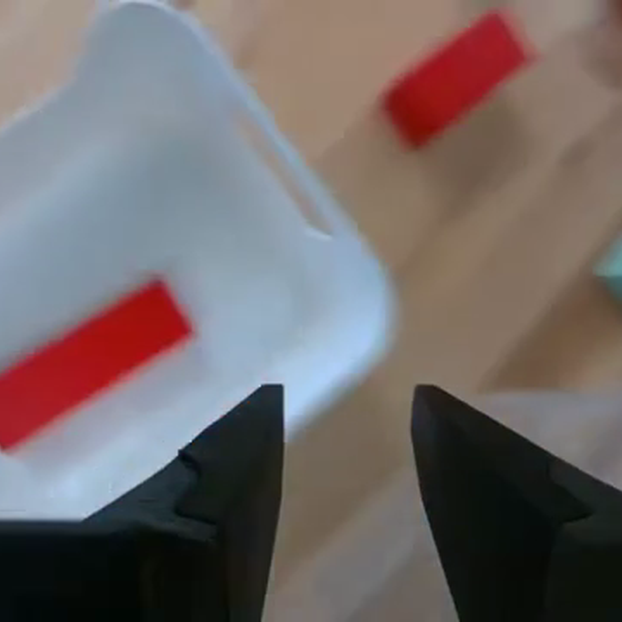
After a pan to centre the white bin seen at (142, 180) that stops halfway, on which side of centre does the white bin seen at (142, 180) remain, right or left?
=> Left.
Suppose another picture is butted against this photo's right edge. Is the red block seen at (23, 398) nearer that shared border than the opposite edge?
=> No.
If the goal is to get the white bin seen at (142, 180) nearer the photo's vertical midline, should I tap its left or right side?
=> Left.
